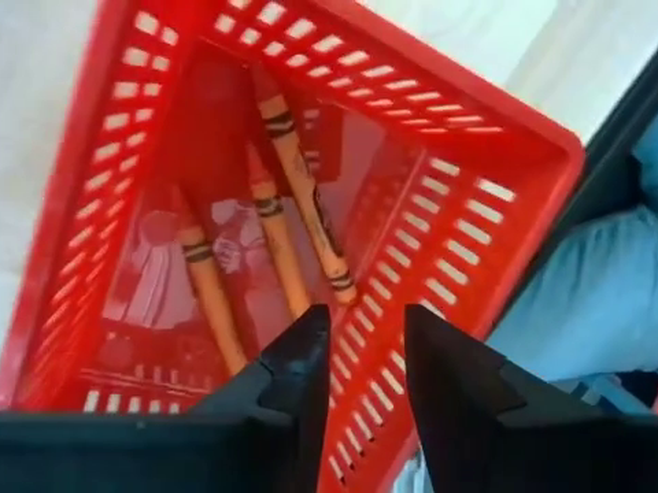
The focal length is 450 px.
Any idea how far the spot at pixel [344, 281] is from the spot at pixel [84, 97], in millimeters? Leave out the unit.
109
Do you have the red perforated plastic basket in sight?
yes
